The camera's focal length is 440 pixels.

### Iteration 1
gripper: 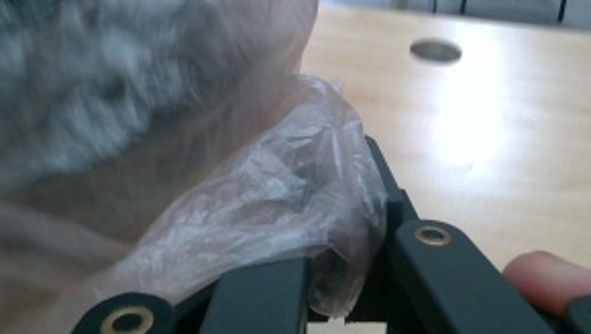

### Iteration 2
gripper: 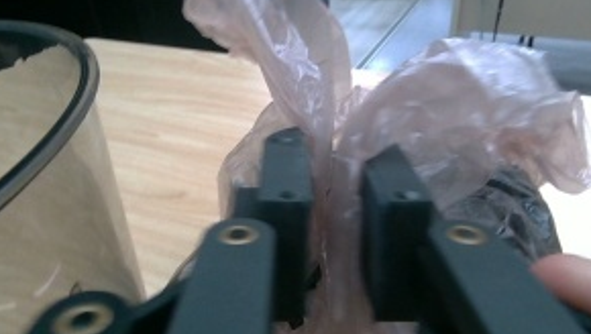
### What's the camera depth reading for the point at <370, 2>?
291.9 cm

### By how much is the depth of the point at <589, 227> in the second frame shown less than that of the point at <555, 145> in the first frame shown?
5.8 cm

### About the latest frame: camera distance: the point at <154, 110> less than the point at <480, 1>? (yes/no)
Yes

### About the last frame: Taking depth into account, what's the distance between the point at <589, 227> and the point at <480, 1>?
133.3 cm

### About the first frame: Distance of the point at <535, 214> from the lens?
27.9 cm

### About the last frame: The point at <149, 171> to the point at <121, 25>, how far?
130.4 cm

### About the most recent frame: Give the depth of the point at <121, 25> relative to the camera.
145.8 cm

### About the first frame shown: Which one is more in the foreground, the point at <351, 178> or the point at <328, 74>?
The point at <351, 178>

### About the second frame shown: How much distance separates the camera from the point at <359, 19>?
263.3 cm

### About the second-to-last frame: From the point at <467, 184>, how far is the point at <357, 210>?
24.3 cm

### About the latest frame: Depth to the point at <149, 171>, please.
34.4 cm

